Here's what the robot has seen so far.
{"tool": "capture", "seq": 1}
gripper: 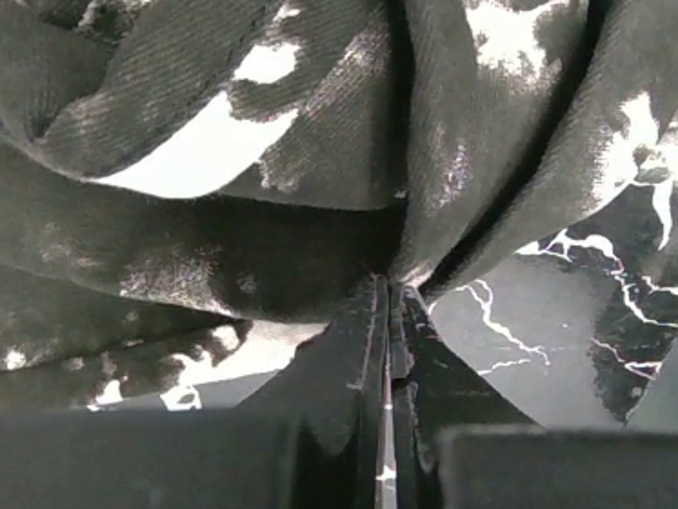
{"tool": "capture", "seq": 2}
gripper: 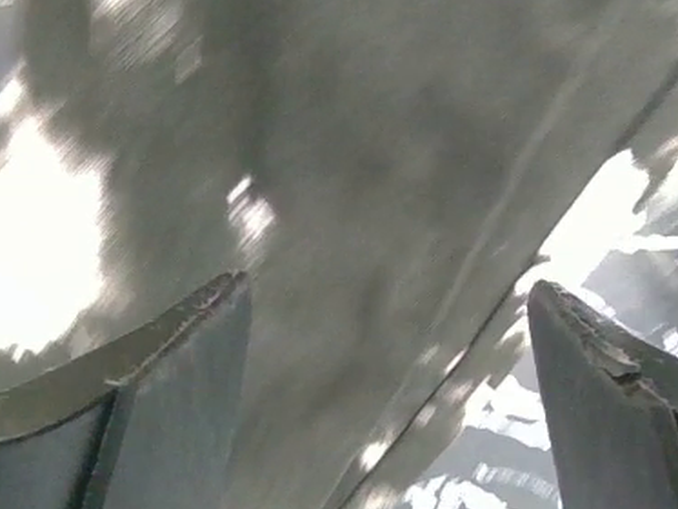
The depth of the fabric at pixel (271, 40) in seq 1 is 13.4 centimetres.
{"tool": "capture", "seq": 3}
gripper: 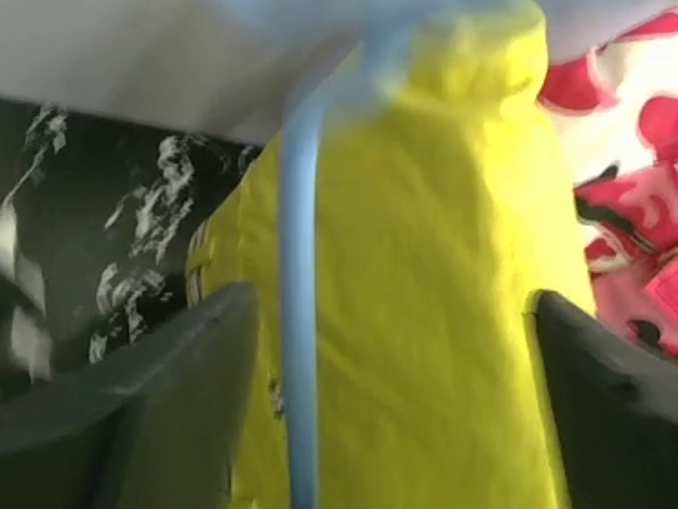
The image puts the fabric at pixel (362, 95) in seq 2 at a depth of 19.7 centimetres.
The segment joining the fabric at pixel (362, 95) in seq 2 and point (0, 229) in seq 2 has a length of 12.6 centimetres.
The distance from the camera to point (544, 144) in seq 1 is 16.0 centimetres.
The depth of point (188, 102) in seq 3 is 57.8 centimetres.
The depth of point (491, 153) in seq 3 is 28.1 centimetres.
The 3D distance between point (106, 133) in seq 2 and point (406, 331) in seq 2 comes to 11.1 centimetres.
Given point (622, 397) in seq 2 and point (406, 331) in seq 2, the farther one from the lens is point (406, 331) in seq 2.
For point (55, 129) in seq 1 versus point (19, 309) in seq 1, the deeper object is point (19, 309) in seq 1.
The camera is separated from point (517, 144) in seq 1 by 15.6 centimetres.
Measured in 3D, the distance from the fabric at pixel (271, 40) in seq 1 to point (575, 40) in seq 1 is 7.1 centimetres.
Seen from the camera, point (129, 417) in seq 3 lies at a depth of 9.0 centimetres.
